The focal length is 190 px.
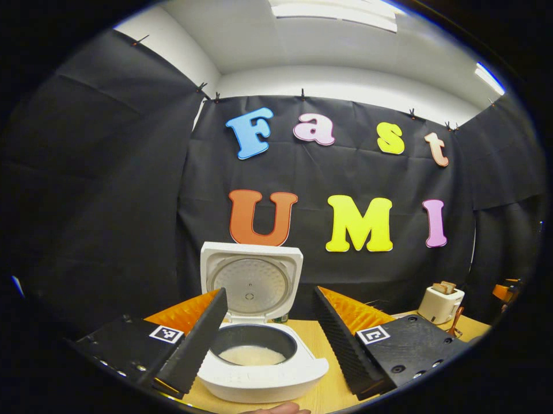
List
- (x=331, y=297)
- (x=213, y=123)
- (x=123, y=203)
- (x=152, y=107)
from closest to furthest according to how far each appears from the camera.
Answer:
(x=331, y=297)
(x=123, y=203)
(x=152, y=107)
(x=213, y=123)

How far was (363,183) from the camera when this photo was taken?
2.638ft

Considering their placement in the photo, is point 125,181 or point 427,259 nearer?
point 125,181

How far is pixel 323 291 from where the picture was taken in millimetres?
131

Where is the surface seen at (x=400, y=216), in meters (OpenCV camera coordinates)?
(0.597, 0.050, 0.740)

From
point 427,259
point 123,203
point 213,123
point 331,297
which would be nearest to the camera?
point 331,297

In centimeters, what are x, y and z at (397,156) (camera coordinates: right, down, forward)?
(65.5, -31.7, 80.5)

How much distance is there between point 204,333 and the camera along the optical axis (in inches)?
3.06

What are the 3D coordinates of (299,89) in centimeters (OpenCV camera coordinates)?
(14.9, -88.8, 98.7)

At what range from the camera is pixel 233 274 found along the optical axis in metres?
0.37

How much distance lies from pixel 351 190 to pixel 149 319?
862 mm

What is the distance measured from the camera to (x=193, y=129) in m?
0.89

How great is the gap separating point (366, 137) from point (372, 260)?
2.362ft

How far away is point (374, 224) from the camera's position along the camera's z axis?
2.470 ft

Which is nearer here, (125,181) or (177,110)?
(125,181)

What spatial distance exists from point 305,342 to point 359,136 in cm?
108.5

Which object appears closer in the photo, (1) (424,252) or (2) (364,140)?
(1) (424,252)

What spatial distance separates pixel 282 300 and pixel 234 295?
119 mm

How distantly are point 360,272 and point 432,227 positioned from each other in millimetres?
465

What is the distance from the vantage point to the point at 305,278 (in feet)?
2.40

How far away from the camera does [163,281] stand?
62.8 cm

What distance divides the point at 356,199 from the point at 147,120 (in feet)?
3.35

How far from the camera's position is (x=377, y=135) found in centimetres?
84.0
